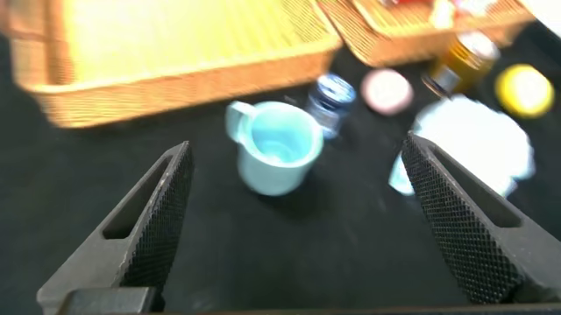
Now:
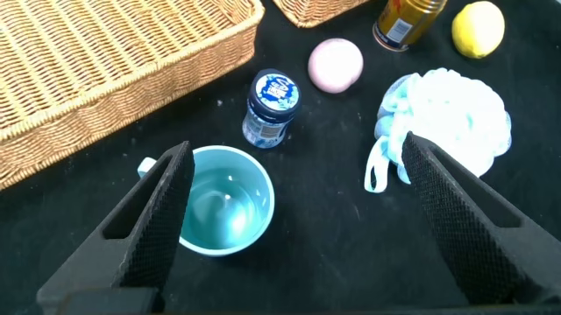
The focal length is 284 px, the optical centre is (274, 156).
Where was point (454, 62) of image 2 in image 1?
hidden
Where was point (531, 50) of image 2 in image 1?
out of view
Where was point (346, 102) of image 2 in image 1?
[390, 123]
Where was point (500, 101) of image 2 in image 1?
[524, 135]
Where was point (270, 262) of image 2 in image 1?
[302, 217]
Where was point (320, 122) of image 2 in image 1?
[365, 131]
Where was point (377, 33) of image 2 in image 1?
[427, 79]
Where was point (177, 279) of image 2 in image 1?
[231, 206]
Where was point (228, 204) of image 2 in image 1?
hidden
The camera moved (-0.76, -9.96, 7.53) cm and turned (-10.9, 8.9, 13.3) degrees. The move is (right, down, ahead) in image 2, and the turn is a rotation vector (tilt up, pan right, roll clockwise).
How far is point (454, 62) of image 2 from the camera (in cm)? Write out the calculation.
Same point in image 1: hidden, so can't triangulate
Estimated depth ≈ 44.2 cm
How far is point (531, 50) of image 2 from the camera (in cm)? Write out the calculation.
Same point in image 1: out of view, so can't triangulate
Estimated depth ≈ 49.3 cm
